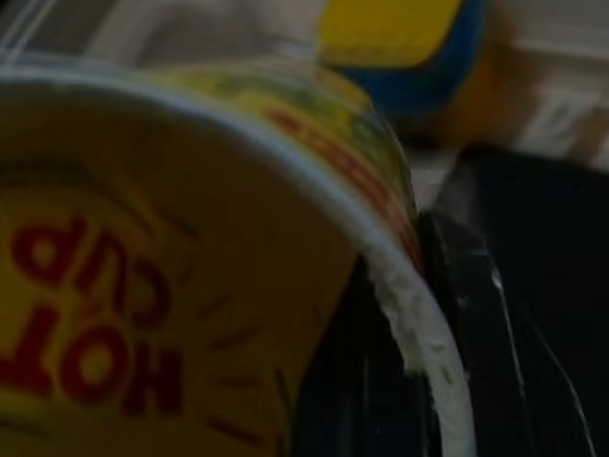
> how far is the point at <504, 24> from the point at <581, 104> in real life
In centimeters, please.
about 18.4 cm
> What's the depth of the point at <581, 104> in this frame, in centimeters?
about 108.7 cm
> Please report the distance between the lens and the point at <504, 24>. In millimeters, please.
about 1031 mm
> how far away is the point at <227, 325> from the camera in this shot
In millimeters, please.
about 117 mm
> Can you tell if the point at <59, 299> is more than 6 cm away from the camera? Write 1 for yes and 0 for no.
1
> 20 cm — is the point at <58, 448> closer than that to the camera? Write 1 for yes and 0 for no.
1
